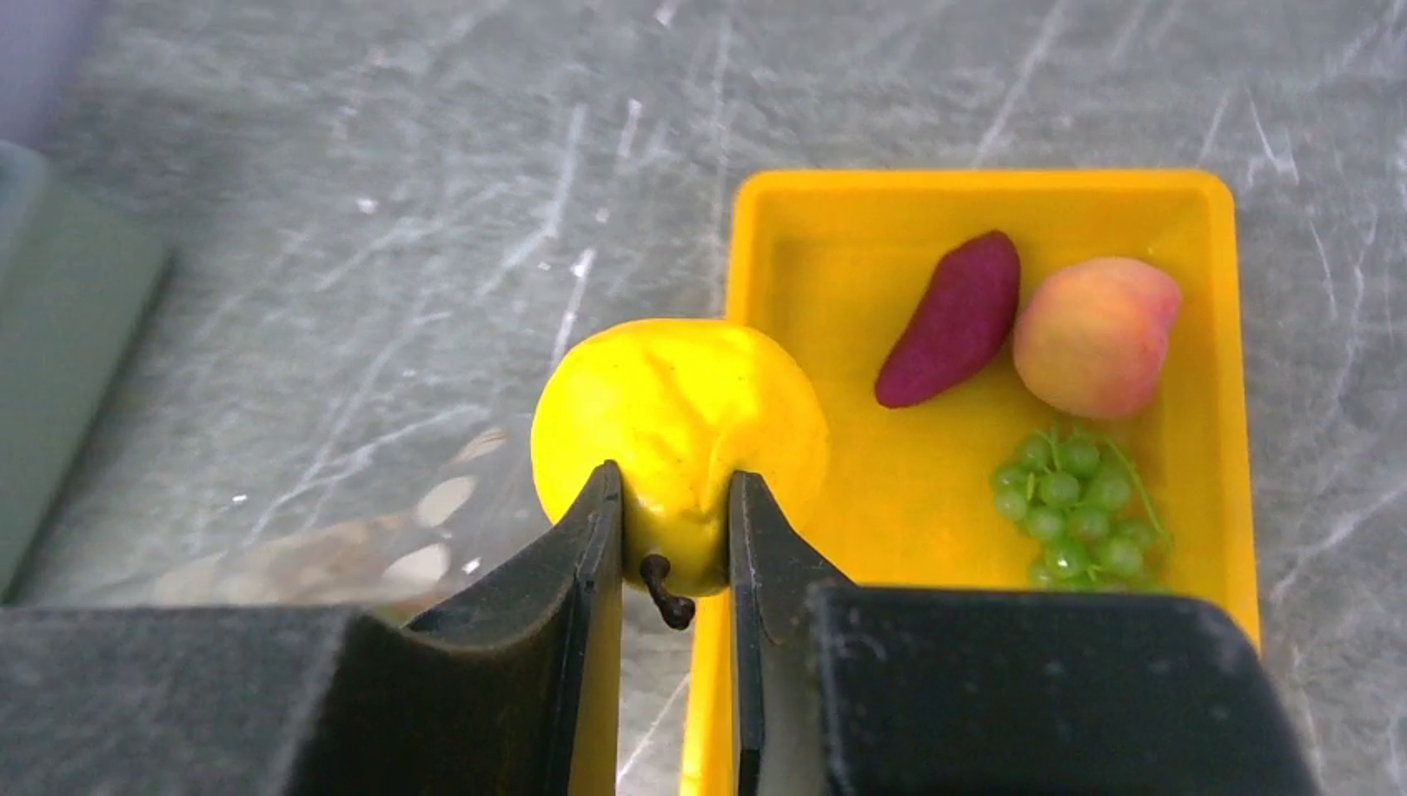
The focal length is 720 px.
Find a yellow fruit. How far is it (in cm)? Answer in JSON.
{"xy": [676, 393], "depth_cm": 15.6}
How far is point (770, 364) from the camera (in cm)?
17.1
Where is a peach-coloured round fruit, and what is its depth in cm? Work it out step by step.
Location: (1097, 319)
Edge pixels: (1069, 413), (1114, 257)
Size in pixels = sqrt((1114 - 1069)**2 + (413 - 257)**2) = 162 px
True size ~ 7.9 cm
Depth = focal length * true size / size in pixels = 720 * 7.9 / 162 = 35.1 cm
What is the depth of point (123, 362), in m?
0.522
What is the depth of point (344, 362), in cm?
49.0
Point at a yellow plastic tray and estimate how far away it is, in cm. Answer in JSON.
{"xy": [842, 232], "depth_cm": 42.8}
